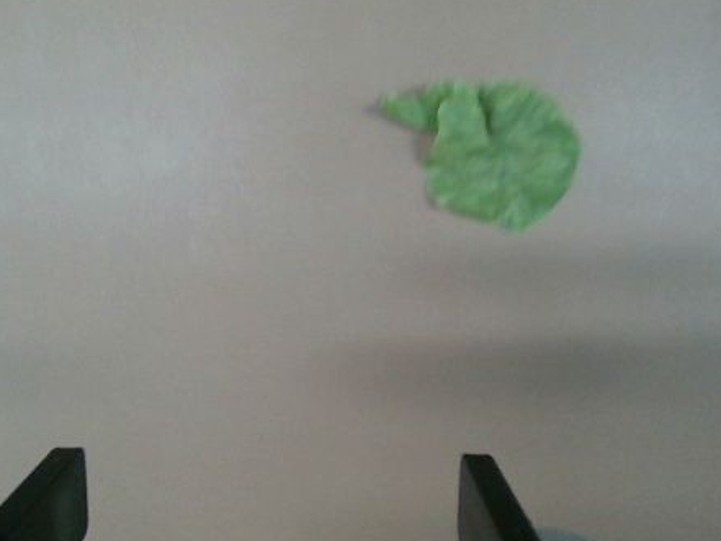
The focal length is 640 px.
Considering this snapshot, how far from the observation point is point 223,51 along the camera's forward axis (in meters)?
0.449

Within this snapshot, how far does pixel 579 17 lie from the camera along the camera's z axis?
0.459 meters

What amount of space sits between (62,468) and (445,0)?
416 millimetres

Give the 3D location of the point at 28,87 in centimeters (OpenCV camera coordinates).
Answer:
(-24.5, -13.5, 44.4)

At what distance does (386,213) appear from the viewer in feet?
1.539

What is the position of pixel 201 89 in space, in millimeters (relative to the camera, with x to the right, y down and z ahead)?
(-116, -133, 451)

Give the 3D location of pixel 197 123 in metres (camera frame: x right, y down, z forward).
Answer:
(-0.120, -0.108, 0.454)

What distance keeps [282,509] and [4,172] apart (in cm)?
33.1

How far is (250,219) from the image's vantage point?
464mm

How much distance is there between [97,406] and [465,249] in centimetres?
30.3

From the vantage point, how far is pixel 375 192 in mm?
467

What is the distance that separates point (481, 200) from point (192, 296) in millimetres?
225

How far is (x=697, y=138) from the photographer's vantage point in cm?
47.4

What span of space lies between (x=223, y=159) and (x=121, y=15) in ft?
0.419

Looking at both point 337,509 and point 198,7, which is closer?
point 198,7

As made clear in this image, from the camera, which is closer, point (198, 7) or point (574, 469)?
point (198, 7)

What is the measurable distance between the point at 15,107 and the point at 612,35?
1.440 feet

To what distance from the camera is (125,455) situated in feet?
1.577

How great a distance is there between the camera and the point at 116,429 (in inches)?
18.81

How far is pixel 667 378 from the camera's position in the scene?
49.4 centimetres

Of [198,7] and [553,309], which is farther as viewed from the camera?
[553,309]
